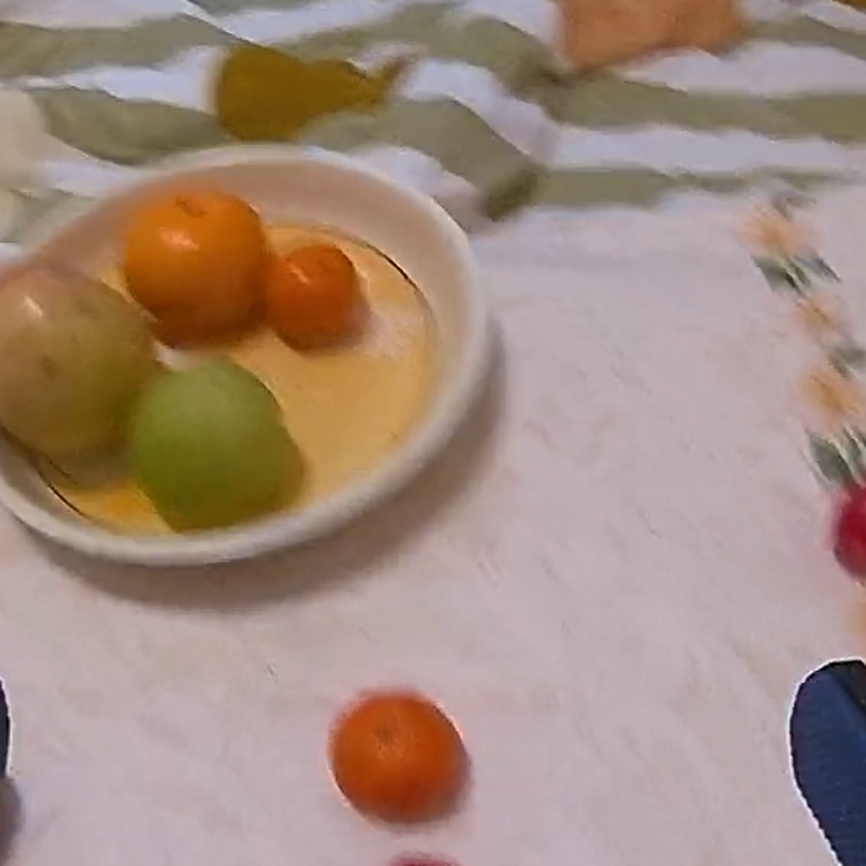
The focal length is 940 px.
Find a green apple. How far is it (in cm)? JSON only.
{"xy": [208, 442], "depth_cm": 28.7}
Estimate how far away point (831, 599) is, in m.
0.29
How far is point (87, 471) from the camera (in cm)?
33.1
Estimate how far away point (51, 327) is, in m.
0.29
